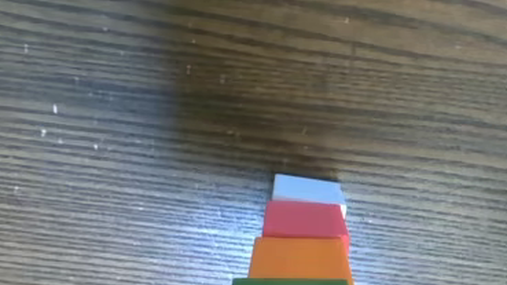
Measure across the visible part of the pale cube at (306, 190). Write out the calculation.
Real size ≈ 2.7 cm
Edge pixels: (274, 184), (344, 198)
Apparent size = √((344 − 274)² + (198 − 184)²) = 71 px
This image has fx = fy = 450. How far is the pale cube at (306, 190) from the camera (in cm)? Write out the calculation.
Distance from the camera = focal length × real size ÷ apparent size = 450 × 2.7 ÷ 71 = 17.1 cm
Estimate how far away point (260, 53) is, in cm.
16.6
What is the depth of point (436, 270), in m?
0.194
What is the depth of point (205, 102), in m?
0.172
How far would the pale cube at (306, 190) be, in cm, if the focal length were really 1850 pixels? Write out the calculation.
Distance from the camera = focal length × real size ÷ apparent size = 1850 × 2.7 ÷ 71 = 70.4 cm
